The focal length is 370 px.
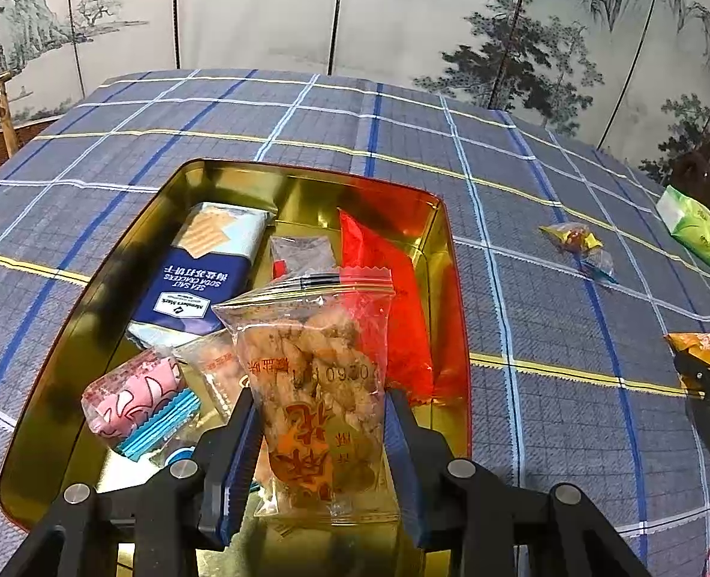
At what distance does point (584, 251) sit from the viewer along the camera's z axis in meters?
0.295

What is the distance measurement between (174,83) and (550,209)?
1.820ft

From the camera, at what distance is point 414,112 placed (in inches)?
18.29

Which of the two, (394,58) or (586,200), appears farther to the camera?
(394,58)

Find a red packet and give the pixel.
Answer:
[403,315]

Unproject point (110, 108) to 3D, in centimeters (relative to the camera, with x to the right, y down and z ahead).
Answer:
(-34.1, -26.3, 39.6)

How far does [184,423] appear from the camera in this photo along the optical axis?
0.135 metres

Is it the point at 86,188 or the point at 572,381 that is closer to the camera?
the point at 572,381

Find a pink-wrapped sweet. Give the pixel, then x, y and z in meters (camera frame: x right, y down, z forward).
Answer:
[129,398], at (-0.093, 0.045, 0.127)

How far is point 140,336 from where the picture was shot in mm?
165

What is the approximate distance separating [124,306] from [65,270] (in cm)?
9.0

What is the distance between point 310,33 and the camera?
2.879ft

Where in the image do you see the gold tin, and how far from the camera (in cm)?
(45, 377), 10.9 cm

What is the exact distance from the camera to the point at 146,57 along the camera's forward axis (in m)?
0.906

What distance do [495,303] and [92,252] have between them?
29.1 cm

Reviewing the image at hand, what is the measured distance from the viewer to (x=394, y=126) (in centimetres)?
41.7

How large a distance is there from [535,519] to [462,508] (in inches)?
0.69

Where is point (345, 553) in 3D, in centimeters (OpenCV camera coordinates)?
(-0.2, 11.4, 13.0)

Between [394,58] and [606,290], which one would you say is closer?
[606,290]

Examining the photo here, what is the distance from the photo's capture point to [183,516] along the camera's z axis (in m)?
0.059

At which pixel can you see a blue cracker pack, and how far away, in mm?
(201, 269), 200 mm
